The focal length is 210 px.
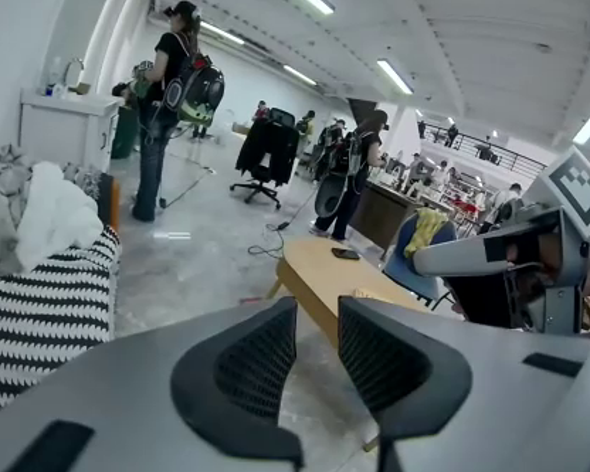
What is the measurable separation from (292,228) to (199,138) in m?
3.626

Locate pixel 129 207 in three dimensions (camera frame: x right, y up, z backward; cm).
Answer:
(-137.7, 18.6, -155.9)

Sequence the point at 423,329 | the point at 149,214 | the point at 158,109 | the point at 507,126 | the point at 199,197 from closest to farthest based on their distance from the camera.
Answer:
1. the point at 423,329
2. the point at 158,109
3. the point at 149,214
4. the point at 199,197
5. the point at 507,126

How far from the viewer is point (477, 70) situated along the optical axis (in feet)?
6.150

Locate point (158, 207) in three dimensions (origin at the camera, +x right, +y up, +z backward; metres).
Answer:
(-1.215, 0.215, -1.741)

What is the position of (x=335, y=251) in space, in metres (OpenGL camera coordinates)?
(0.216, -0.087, -1.149)

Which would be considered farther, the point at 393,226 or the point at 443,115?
the point at 443,115

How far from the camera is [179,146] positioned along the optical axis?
3.596 meters

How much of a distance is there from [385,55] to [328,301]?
4206 mm

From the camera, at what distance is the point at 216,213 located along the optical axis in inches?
81.25

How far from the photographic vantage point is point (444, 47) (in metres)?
1.807

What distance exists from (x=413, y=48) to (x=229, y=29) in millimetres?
3898

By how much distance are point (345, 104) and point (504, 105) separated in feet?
13.218

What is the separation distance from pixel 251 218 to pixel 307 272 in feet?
4.749

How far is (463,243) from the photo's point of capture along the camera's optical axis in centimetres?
14.0

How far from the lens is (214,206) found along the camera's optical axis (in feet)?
7.180

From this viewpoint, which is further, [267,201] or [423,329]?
[267,201]

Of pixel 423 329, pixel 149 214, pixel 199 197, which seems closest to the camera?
pixel 423 329

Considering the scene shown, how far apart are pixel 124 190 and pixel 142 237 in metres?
0.760

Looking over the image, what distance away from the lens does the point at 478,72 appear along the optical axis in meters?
1.913

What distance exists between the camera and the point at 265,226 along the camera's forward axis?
2219 millimetres

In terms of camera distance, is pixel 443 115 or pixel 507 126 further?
pixel 443 115

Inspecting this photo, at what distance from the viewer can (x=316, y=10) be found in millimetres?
2186
